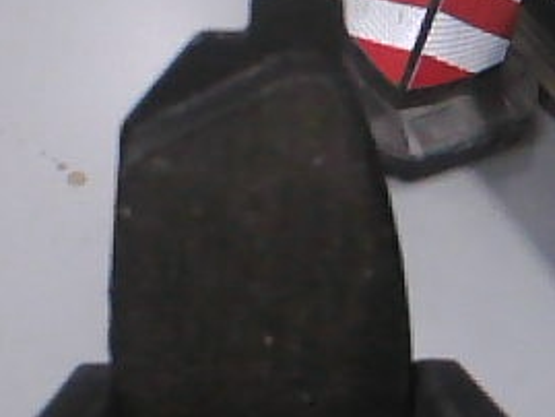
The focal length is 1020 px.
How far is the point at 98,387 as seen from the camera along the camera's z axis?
0.403 ft

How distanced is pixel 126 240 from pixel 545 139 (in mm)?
1553

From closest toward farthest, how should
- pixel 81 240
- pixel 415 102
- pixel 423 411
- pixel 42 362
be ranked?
pixel 423 411, pixel 42 362, pixel 81 240, pixel 415 102

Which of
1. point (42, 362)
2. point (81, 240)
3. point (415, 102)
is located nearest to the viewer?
point (42, 362)

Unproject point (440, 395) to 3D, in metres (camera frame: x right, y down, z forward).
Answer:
(0.018, 0.021, 0.116)

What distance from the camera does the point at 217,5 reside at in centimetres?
166.2

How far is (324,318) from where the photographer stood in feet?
0.391

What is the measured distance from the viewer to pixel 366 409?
0.394ft

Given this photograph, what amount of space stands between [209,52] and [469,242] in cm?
135.3

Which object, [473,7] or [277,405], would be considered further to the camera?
[473,7]

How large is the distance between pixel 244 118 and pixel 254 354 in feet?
0.091

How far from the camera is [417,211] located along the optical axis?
146.8 centimetres

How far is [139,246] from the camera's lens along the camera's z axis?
0.402 feet

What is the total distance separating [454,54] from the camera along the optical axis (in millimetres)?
1449

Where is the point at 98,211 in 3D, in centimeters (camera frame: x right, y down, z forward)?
(-23.9, 0.4, 135.6)

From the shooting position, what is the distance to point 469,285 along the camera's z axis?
4.600 feet

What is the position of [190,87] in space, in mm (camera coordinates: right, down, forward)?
(-11, -15, 124)

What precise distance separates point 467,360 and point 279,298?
4.079 ft

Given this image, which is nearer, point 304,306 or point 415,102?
point 304,306

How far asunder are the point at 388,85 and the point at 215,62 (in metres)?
1.372

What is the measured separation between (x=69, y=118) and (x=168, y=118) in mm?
1363

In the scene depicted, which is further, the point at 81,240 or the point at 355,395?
the point at 81,240

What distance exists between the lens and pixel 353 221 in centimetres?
11.7
